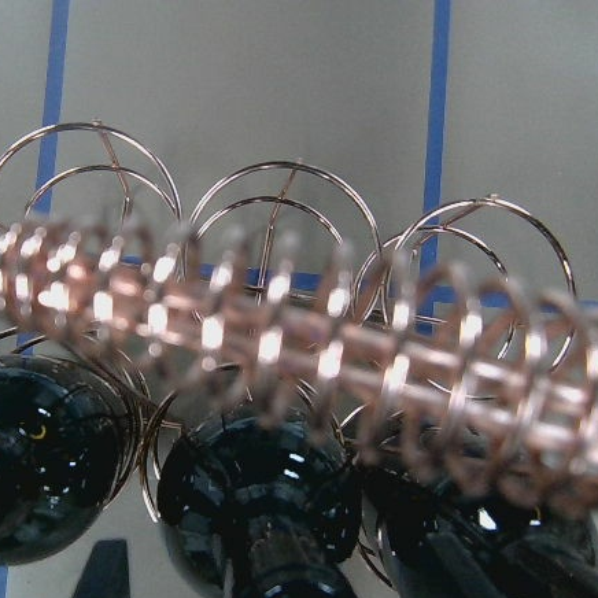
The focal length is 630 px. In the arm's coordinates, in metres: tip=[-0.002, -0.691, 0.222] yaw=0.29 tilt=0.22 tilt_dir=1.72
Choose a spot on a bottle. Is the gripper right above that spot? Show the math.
Bottle: pixel (257, 501)
Spot straight below the gripper: (273, 563)
Offset right in the picture ≈ -0.002 m
Offset up in the picture ≈ 0.012 m
Picture right, in the arm's axes = (cos(yaw), sin(yaw)) = (cos(0.29), sin(0.29)) = (0.958, 0.286)
Picture up, in the arm's axes = (-sin(yaw), cos(yaw)) = (-0.286, 0.958)
Move = offset right × picture right + offset up × picture up = -0.002 × (0.958, 0.286) + 0.012 × (-0.286, 0.958) = (-0.005, 0.011) m
Goal = tip + move = (-0.002, -0.691) + (-0.005, 0.011) = (-0.007, -0.680) m
Distance to move = √((-0.005)² + 0.011²) = 0.012 m
Lined up (within 0.02 m)? 0.012 < 0.02, so yes
